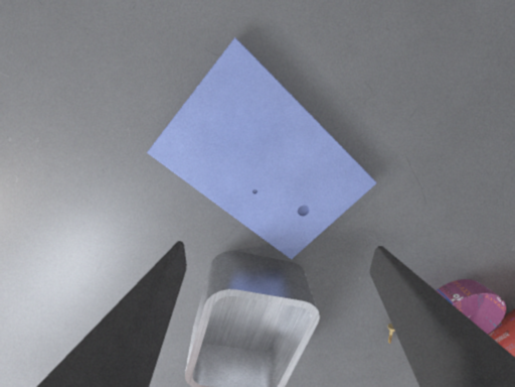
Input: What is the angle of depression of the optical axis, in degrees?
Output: 66
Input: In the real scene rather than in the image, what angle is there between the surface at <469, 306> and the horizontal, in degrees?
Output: 0
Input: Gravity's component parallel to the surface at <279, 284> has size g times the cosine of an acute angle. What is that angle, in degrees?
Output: 0
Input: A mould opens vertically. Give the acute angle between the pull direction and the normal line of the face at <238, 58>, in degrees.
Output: 0
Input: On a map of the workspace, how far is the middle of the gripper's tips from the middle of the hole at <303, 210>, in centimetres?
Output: 5.9
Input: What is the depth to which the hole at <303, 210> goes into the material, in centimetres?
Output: 0.4
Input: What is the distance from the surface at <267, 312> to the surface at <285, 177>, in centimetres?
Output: 17.2
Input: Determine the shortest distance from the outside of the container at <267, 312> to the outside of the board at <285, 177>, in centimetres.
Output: 1.2
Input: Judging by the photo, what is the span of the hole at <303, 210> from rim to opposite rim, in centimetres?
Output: 1.2
